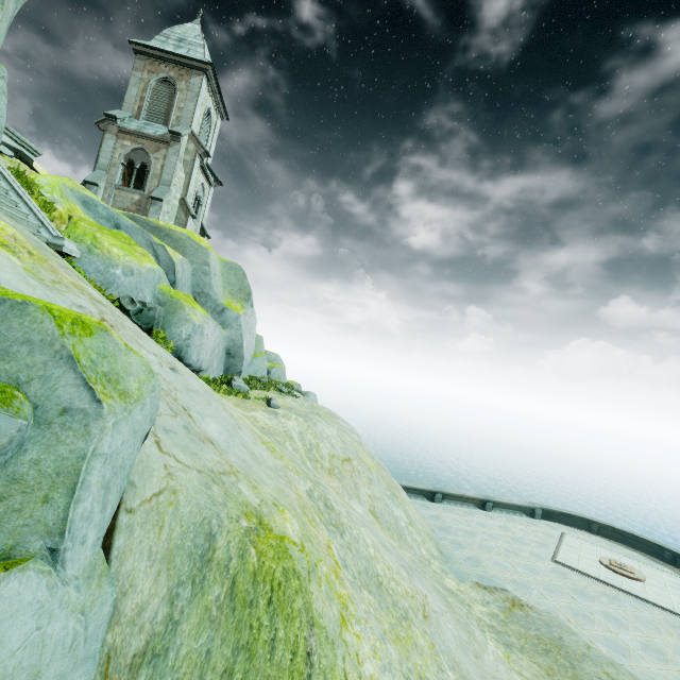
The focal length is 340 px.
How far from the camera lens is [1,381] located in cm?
305

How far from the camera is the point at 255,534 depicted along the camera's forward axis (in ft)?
15.1

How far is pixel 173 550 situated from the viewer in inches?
157

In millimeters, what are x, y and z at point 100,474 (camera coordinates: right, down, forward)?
(-2398, 1345, 3402)

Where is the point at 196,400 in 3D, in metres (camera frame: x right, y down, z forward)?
(-2.90, 1.21, 6.85)

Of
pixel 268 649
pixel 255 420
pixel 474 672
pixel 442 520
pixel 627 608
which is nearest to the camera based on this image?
pixel 268 649

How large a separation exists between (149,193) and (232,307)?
11575 mm

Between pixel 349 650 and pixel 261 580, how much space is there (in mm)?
1951

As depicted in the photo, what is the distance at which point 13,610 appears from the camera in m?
2.57

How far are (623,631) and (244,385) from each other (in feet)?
59.3

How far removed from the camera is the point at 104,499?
3.54 m

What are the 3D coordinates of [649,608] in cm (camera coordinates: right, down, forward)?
(1365, 1182, 1498)

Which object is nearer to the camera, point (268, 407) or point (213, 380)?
point (268, 407)

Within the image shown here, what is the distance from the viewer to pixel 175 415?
5430 millimetres

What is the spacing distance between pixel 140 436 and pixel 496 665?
1106 centimetres

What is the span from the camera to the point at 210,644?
381 centimetres

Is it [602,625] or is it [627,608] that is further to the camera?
[627,608]

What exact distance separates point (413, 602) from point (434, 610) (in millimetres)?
1117

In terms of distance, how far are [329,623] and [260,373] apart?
19.0 meters

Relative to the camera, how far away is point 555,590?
49.0 ft

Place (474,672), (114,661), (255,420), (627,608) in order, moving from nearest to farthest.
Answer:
1. (114,661)
2. (474,672)
3. (255,420)
4. (627,608)

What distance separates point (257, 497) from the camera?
5.32 m

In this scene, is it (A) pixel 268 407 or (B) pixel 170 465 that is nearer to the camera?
(B) pixel 170 465
